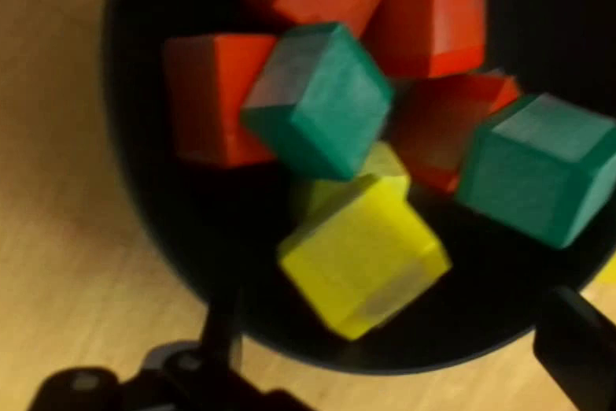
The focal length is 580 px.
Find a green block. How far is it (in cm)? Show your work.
Pixel: (551, 149)
Edge pixels: (475, 133), (609, 195)
Size in the image = √((609 − 475)² + (195 − 133)²) = 148 px
True size ≈ 4.5 cm
Distance from the camera = focal length × true size ÷ size in the image = 580 × 4.5 ÷ 148 = 17.6 cm
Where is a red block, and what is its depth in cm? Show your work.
Pixel: (215, 63)
Edge pixels: (218, 166), (219, 35)
Size in the image = √((219 − 218)² + (166 − 35)²) = 131 px
True size ≈ 3.6 cm
Distance from the camera = focal length × true size ÷ size in the image = 580 × 3.6 ÷ 131 = 15.9 cm
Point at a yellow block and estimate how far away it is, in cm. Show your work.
Pixel: (362, 256)
Edge pixels: (307, 300), (415, 212)
Size in the image = √((415 − 307)² + (300 − 212)²) = 139 px
True size ≈ 4.2 cm
Distance from the camera = focal length × true size ÷ size in the image = 580 × 4.2 ÷ 139 = 17.5 cm
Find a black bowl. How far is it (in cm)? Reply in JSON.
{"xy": [589, 31], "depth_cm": 20.2}
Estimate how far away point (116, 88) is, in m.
0.14
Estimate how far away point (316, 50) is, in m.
0.16
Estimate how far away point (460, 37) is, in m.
0.18
